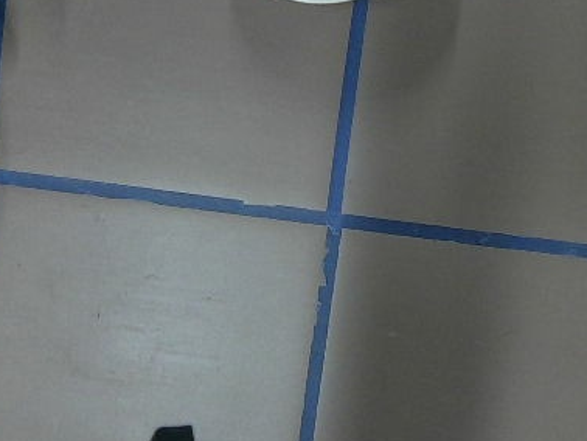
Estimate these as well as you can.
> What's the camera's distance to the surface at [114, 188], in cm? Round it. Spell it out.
Fifty centimetres
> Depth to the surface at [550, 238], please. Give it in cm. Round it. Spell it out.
Forty-eight centimetres
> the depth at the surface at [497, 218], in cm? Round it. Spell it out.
Forty-nine centimetres
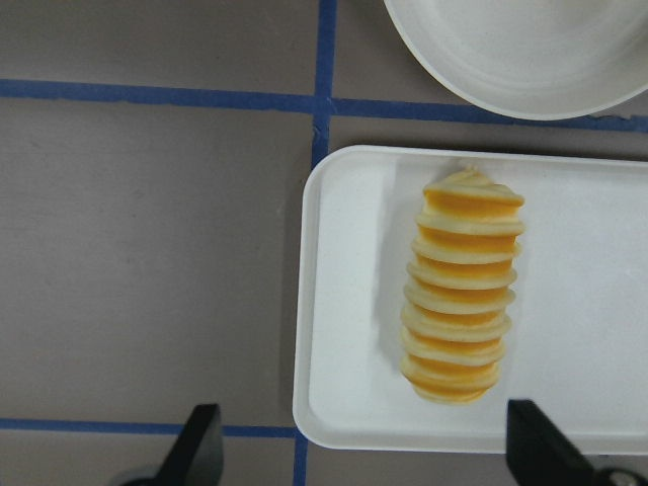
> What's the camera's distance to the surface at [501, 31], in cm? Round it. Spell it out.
Twenty-six centimetres
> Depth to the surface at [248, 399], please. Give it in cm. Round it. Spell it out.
Thirty-four centimetres
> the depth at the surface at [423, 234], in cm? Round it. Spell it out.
Twenty-eight centimetres
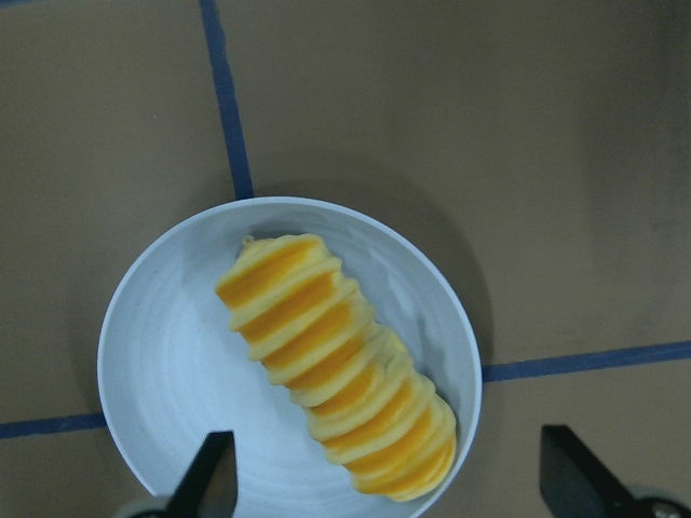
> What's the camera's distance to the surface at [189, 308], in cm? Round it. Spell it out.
Twenty-eight centimetres
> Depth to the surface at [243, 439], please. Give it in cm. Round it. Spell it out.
Twenty-nine centimetres
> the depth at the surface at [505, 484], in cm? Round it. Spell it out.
Twenty-nine centimetres
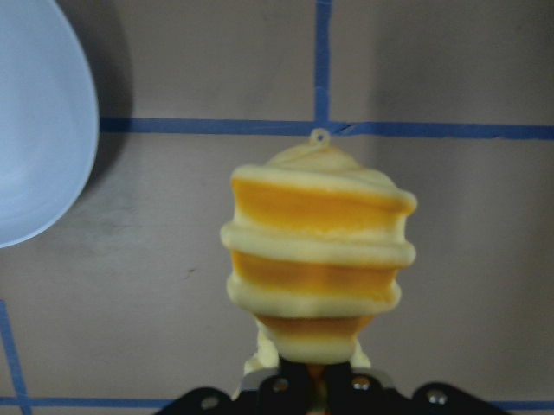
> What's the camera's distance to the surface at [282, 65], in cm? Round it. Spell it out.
Twenty-six centimetres
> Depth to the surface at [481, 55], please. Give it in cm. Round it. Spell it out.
Twenty-six centimetres
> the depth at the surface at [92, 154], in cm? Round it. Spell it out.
Twenty-five centimetres
